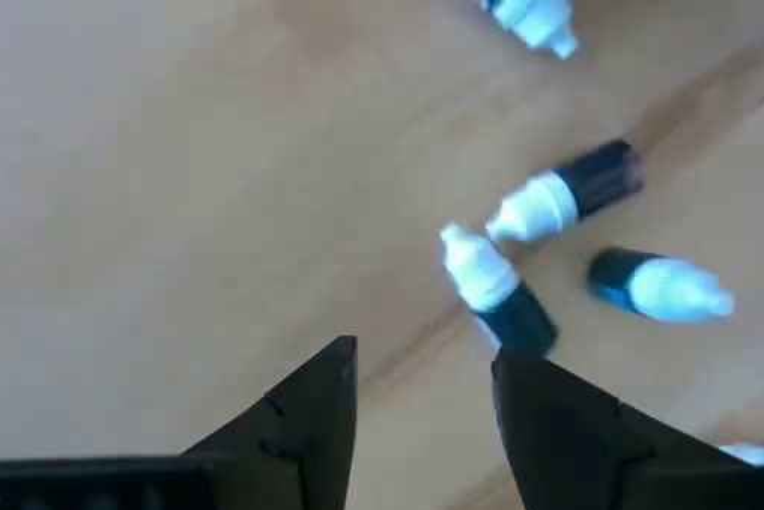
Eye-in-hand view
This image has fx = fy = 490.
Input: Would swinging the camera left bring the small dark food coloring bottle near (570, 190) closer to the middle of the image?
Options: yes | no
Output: no
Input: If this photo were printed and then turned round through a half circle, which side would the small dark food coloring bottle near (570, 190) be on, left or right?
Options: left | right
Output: left
